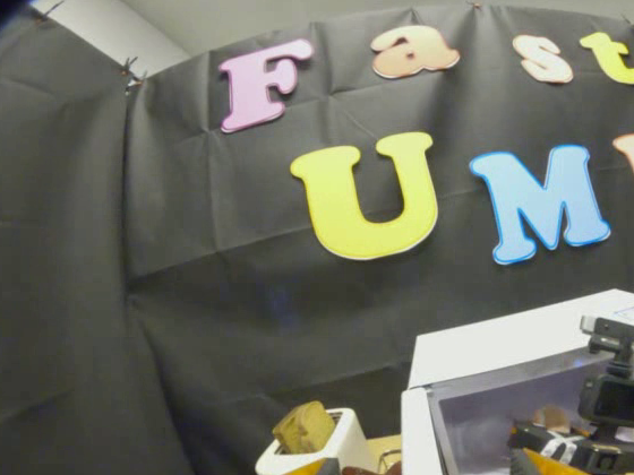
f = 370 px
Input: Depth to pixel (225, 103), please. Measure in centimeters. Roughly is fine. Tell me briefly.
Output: The distance between the lens and pixel (225, 103) is 101 cm.
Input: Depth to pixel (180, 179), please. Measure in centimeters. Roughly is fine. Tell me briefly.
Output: The distance between the lens and pixel (180, 179) is 93 cm.
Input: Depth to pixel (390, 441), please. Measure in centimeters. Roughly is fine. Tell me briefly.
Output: The distance between the lens and pixel (390, 441) is 68 cm.
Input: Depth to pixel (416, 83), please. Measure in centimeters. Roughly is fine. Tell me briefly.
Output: The distance between the lens and pixel (416, 83) is 94 cm.
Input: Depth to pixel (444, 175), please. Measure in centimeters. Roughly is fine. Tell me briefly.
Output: The distance between the lens and pixel (444, 175) is 86 cm.
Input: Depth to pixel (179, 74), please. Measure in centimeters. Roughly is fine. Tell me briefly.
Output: The distance between the lens and pixel (179, 74) is 108 cm.
